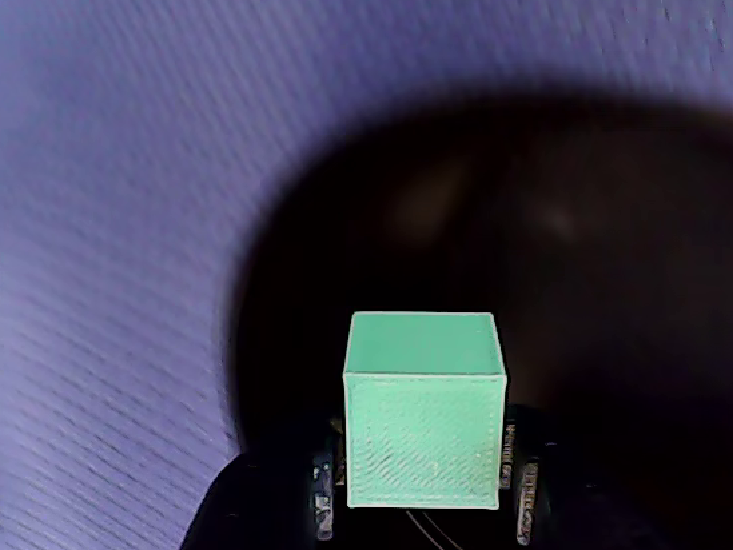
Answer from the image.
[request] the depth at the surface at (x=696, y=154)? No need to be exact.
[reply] 19 cm.
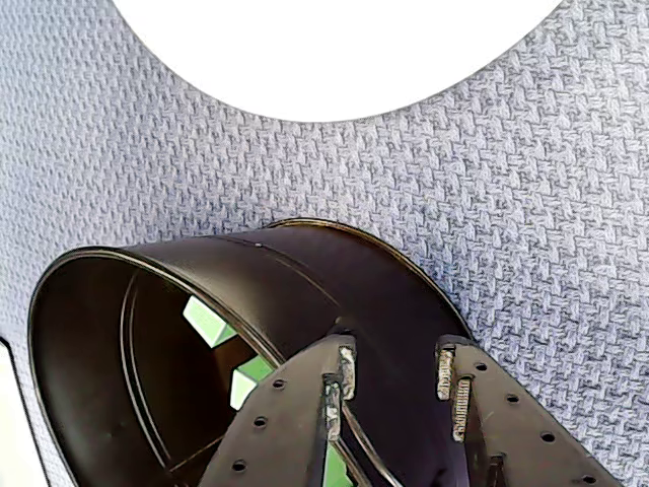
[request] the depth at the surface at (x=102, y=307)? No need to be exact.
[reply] 22 cm.
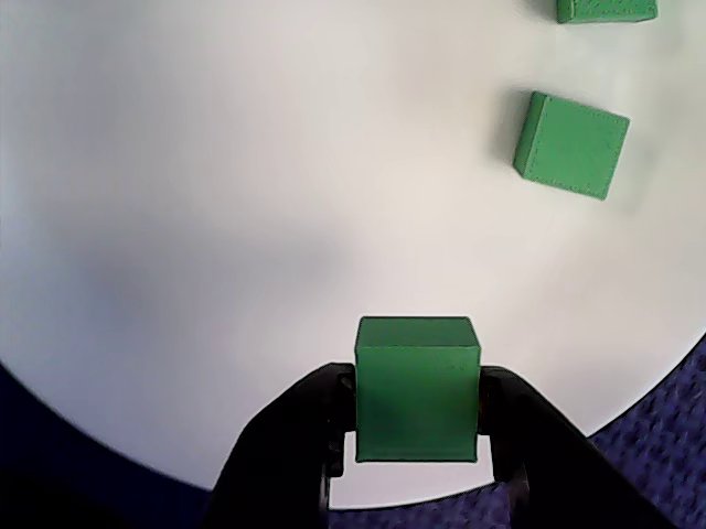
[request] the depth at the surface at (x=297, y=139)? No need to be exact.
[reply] 16 cm.
